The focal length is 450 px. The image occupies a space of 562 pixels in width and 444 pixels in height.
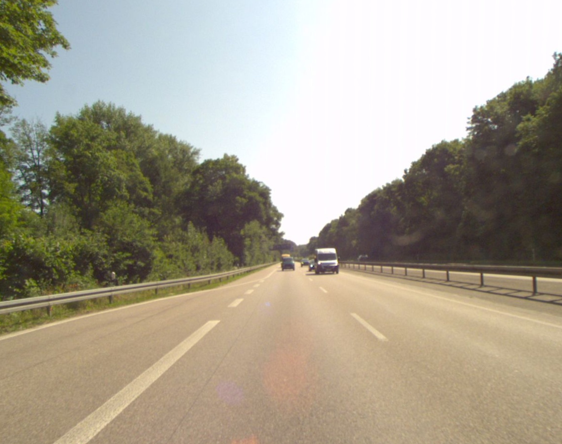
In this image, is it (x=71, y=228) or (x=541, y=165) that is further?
(x=71, y=228)

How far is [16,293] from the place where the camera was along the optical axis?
14.3m

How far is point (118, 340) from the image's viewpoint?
32.6 ft

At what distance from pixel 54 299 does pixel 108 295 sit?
3468 mm

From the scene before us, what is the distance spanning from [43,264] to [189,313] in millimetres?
6941

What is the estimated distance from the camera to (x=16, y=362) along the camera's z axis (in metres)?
7.93

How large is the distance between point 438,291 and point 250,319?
996 centimetres

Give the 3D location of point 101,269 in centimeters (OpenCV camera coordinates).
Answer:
(-755, 207, 1897)

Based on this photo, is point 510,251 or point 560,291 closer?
point 560,291

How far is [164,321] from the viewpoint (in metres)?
12.9

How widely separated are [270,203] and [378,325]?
180ft

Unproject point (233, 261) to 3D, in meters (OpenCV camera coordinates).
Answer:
(-5.45, 4.64, 51.54)

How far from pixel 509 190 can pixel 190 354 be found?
47.7 meters

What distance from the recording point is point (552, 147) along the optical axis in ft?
125

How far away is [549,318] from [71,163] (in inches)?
2350

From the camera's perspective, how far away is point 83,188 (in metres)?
57.6

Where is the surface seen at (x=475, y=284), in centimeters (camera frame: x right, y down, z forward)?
(873, 283, 1993)

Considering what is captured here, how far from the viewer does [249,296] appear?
66.6 feet

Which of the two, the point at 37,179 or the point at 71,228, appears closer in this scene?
the point at 71,228

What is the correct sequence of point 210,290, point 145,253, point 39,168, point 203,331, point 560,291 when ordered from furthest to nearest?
point 39,168 → point 210,290 → point 145,253 → point 560,291 → point 203,331

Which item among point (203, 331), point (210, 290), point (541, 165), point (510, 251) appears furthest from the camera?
point (510, 251)

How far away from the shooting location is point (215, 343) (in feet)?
29.4

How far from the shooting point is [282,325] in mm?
11021
